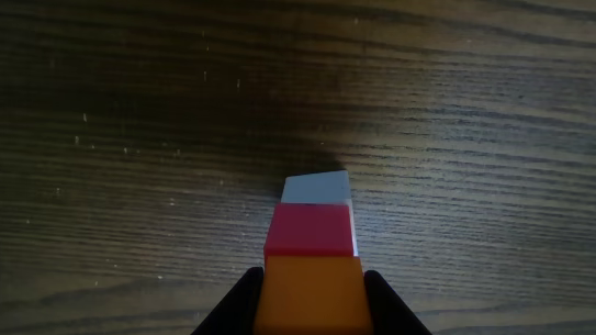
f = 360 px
How long would a straight line from the point at (x=113, y=202) to the red cube at pixel (x=311, y=233) be in centimetres? Just the number. 10.1
At what distance from the camera does the red cube at pixel (x=311, y=233) appear in centimetres? Just the number. 10.5
Which one is closer to the lens, the point at (x=528, y=105) or the orange cube at pixel (x=311, y=311), in this image? orange cube at pixel (x=311, y=311)
